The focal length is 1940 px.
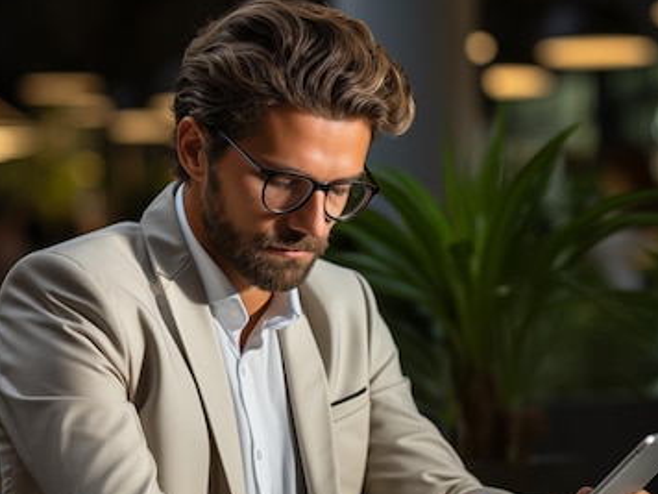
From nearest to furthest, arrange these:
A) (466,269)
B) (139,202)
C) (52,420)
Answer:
(52,420)
(466,269)
(139,202)

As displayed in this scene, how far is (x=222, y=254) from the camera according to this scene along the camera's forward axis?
8.37 ft

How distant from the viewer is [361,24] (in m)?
2.59

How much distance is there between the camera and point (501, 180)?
384cm

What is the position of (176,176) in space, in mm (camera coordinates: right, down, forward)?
(-212, -97, 2708)

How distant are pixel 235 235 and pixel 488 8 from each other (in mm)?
10965

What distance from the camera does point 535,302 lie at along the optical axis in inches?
153

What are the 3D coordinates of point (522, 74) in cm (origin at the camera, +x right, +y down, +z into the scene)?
(148, -132, 1488)

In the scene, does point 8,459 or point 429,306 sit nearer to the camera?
point 8,459

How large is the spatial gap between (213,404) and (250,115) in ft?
1.24

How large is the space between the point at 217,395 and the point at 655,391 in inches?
153

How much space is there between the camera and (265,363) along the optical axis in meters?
2.66

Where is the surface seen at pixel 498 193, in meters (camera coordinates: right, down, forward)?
(0.33, -0.11, 3.82)

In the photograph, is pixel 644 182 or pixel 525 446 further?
pixel 644 182

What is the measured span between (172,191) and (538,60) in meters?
9.95

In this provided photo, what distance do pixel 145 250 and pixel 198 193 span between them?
0.10 meters

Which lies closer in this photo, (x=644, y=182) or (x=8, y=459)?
(x=8, y=459)

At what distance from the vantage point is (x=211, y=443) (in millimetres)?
2511

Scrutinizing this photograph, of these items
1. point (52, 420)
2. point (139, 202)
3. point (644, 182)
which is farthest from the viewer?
point (139, 202)

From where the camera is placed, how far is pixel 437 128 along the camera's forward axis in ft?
18.6

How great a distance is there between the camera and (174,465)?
2.46 m

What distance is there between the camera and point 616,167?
7.87 metres

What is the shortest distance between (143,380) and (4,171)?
688 inches
